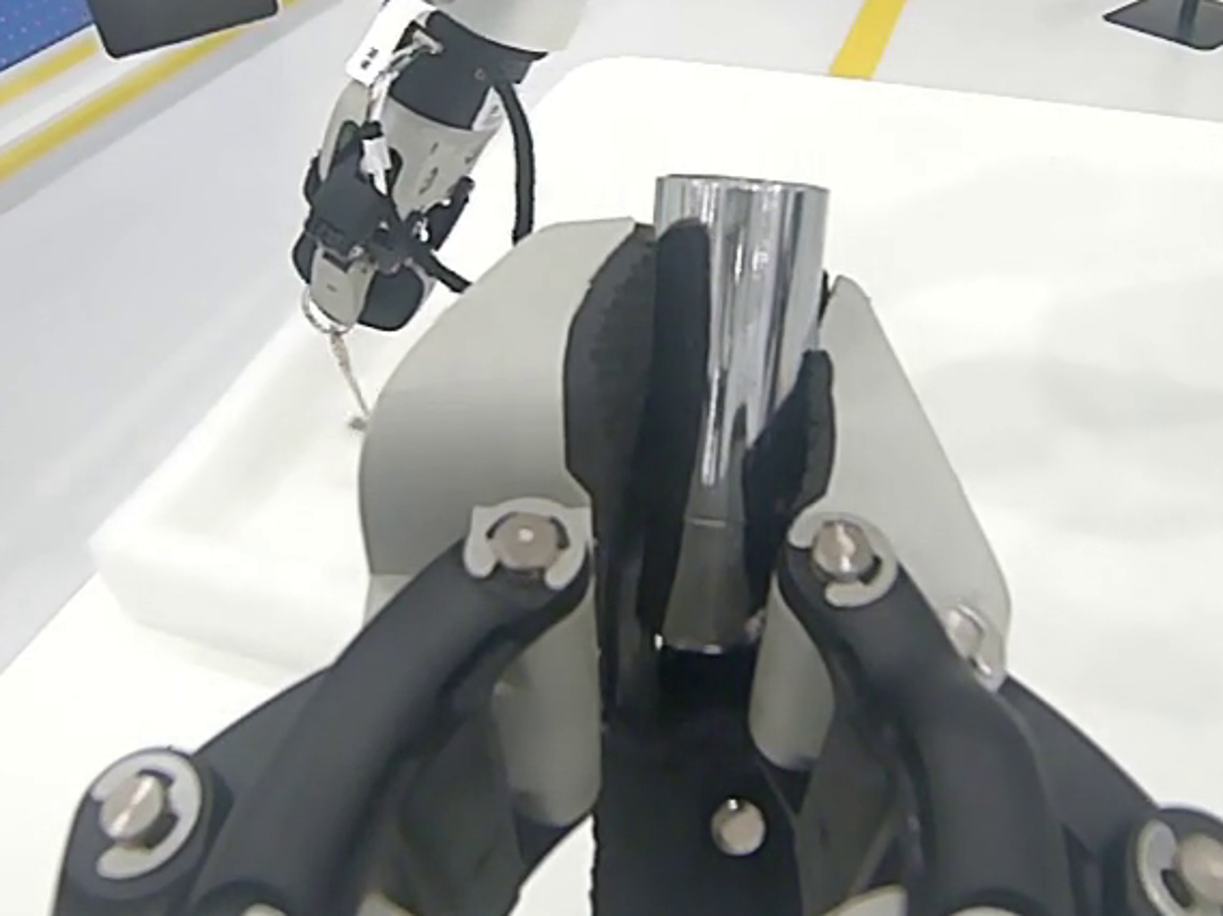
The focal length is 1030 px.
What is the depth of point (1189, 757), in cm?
36.3
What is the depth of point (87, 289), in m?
1.760
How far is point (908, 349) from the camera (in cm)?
54.9
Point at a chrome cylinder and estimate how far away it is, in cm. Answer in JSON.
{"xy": [759, 229], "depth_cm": 11.3}
